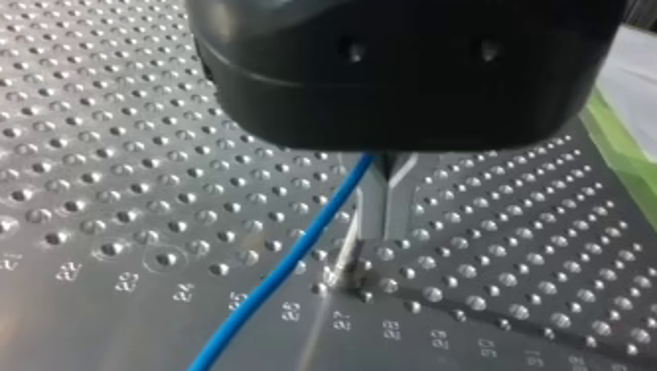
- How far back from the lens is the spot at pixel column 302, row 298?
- 23.2cm
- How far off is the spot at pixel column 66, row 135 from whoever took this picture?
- 27.7cm
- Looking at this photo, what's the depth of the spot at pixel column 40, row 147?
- 26.6cm
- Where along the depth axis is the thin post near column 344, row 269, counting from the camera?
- 24.1cm
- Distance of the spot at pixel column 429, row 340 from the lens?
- 23.2cm
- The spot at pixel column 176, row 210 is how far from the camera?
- 25.5cm
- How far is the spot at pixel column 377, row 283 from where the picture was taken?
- 25.2cm
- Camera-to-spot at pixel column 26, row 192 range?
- 24.1cm
